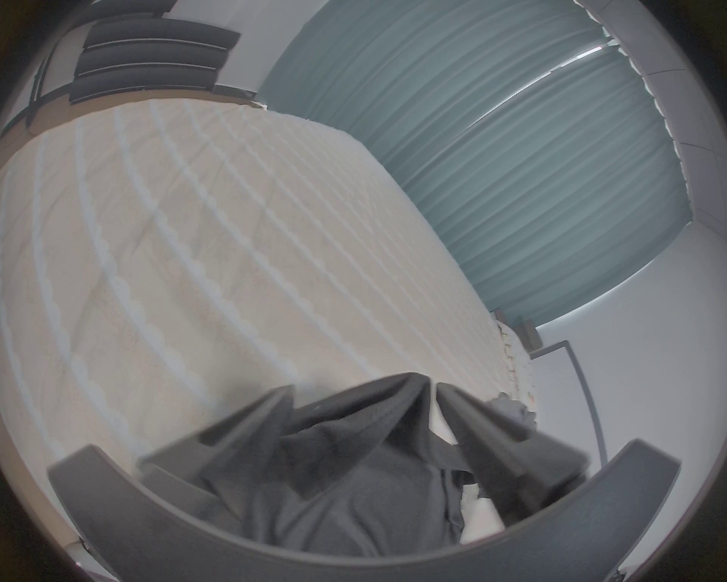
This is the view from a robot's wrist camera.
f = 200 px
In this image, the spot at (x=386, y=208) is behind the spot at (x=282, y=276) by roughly 41.5 centimetres.
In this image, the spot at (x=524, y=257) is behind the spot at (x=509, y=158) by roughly 26.2 centimetres.
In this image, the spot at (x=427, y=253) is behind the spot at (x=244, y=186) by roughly 48.6 centimetres.
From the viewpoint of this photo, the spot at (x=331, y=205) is 40.6 centimetres away.
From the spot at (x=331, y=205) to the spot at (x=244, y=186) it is 19.2 centimetres.
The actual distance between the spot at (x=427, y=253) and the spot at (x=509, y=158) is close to 100.7 centimetres.
